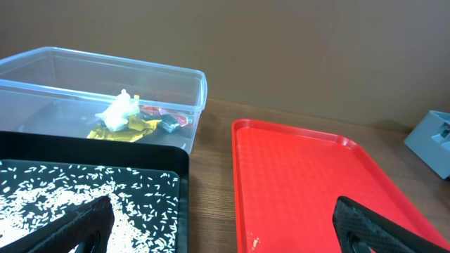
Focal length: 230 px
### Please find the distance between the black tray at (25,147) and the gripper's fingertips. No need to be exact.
13 inches in a straight line.

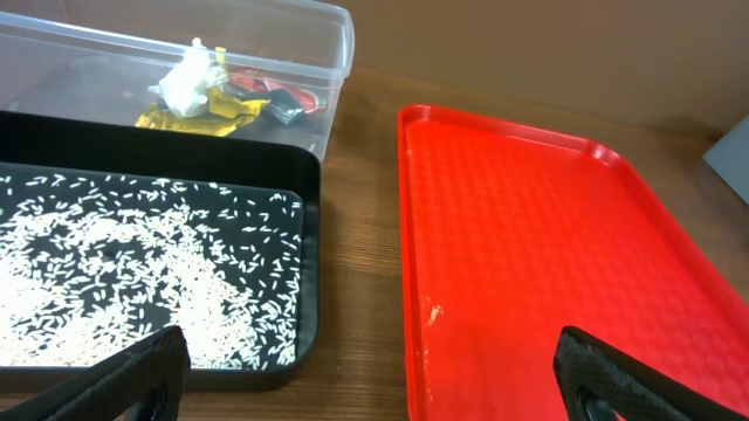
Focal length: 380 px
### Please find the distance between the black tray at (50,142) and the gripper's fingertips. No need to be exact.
12 inches in a straight line.

